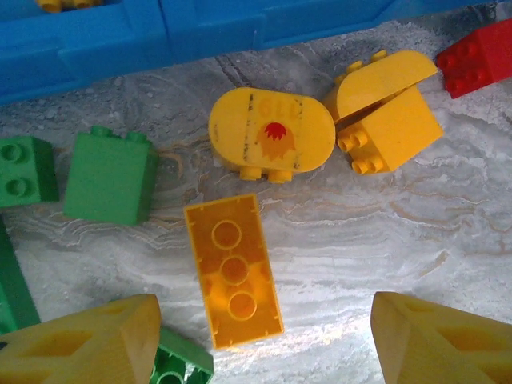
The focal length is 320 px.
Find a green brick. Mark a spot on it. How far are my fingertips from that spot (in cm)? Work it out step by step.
Where the fingertips would meet: pixel (264, 310), depth ≈ 9.3 cm
Green brick: pixel (113, 174), depth ≈ 14.1 cm
Ahead = object depth - fingertip depth = 14.1 - 9.3 = 4.8 cm
Right of the fingertips ≈ -6.7 cm
Down from the fingertips ≈ -4.3 cm
Distance = sqrt(ahead^2 + right^2 + down^2) = sqrt(4.8^2 + (-6.7)^2 + (-4.3)^2) = 9.3 cm
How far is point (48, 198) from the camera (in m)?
0.155
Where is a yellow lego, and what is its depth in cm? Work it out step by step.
Pixel: (225, 227)
Opposite edges: (219, 200), (248, 341)
Size in the image = sqrt((248 - 219)^2 + (341 - 200)^2) = 144 px
True size ≈ 6.3 cm
Depth = focal length * true size / size in the image = 320 * 6.3 / 144 = 14.0 cm
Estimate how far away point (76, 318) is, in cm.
7.4
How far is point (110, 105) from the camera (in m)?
0.171
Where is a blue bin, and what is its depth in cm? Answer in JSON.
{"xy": [52, 52], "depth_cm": 11.8}
